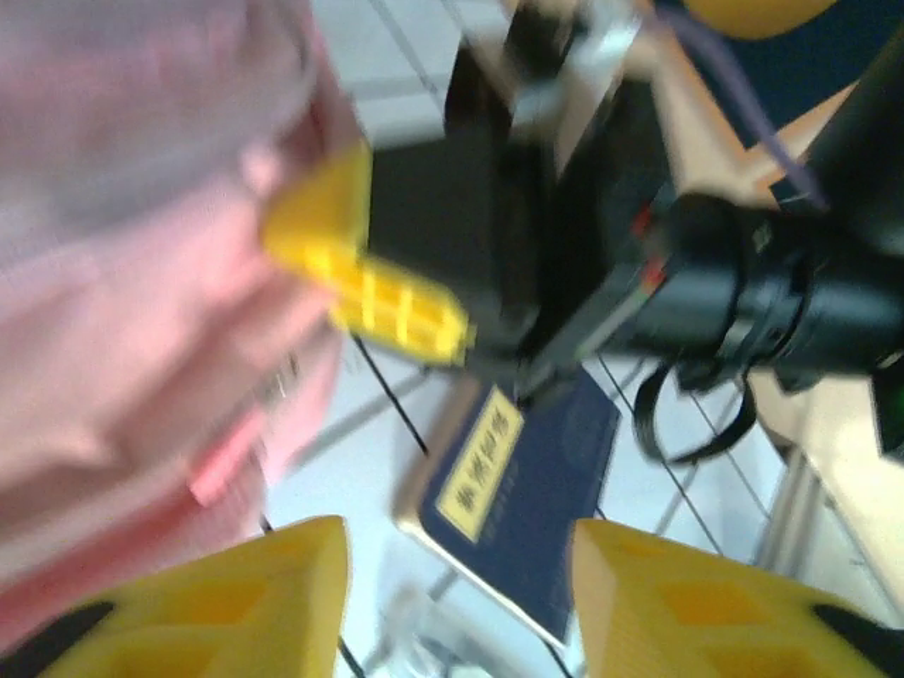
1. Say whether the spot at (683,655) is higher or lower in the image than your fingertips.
lower
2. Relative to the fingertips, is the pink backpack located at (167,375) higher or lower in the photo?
higher
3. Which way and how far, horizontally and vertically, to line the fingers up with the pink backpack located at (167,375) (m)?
left: 0.07, then up: 0.00
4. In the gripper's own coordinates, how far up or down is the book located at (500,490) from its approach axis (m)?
down: 0.16
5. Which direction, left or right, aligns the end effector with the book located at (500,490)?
right
